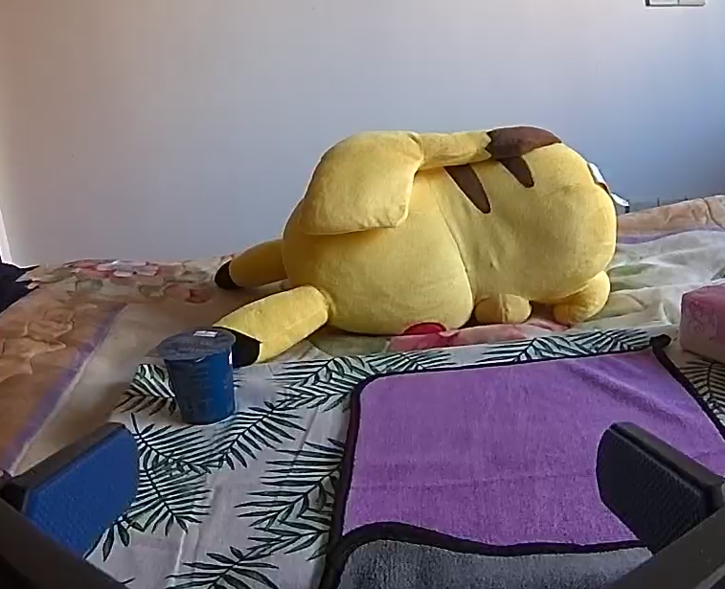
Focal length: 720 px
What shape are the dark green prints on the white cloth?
Palm leaves
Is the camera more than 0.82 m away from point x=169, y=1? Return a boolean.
true
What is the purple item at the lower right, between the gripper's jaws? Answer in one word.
Towel
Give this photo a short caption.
Yellow plush toy lying on a bed
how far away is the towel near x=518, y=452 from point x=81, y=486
0.42 m
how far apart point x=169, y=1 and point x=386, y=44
0.57 m
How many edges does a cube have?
12 edges
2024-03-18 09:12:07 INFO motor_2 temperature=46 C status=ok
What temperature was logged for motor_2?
46 C
